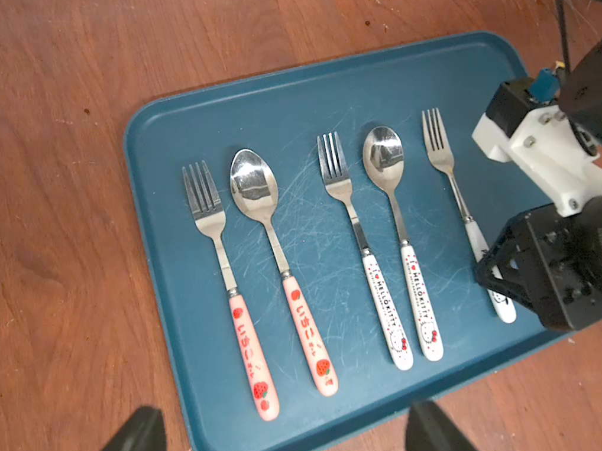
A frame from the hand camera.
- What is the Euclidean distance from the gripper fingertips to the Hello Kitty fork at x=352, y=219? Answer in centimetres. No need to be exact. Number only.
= 24
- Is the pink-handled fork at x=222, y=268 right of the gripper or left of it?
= left
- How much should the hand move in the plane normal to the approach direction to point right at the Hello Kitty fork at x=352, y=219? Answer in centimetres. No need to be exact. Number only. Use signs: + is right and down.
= (5, 8)
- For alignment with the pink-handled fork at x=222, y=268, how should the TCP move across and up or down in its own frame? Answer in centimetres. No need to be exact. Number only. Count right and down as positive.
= (-5, 10)
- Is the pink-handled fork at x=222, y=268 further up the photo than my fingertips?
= Yep.
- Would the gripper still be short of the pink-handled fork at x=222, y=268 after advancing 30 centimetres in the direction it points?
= Nope.
